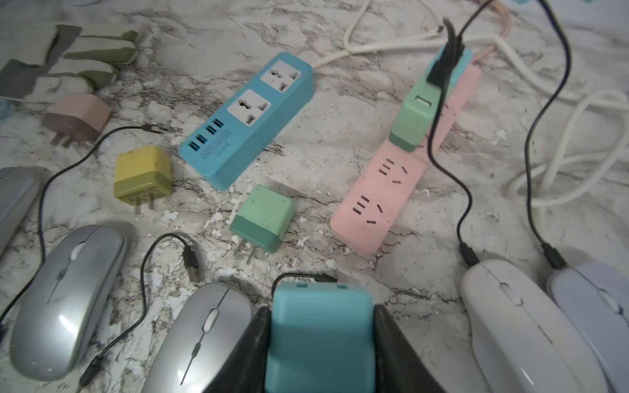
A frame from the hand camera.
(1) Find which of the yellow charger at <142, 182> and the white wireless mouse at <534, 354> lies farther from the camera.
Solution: The yellow charger.
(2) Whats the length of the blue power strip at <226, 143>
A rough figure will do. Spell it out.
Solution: One hundred fifty-six millimetres.
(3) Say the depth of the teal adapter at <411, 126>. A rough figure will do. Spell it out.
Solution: One hundred seventy-six millimetres.
